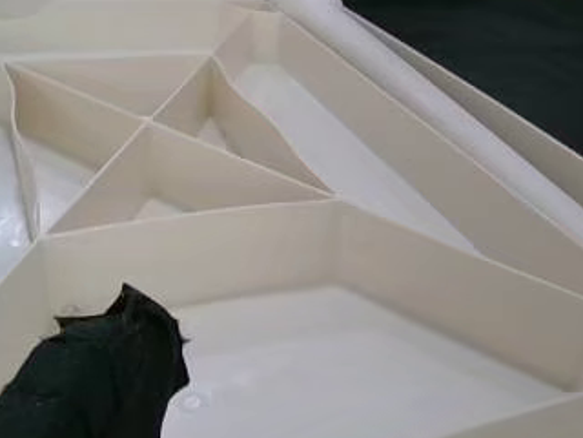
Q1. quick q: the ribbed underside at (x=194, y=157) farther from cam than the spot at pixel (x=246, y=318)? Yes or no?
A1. yes

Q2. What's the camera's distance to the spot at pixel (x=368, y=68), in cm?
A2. 41.4 centimetres

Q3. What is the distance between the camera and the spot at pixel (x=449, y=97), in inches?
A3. 15.1 inches

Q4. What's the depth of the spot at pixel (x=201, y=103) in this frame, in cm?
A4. 37.7 centimetres

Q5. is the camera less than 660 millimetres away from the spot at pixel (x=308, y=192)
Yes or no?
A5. yes

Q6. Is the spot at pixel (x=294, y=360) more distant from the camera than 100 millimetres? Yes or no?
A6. yes

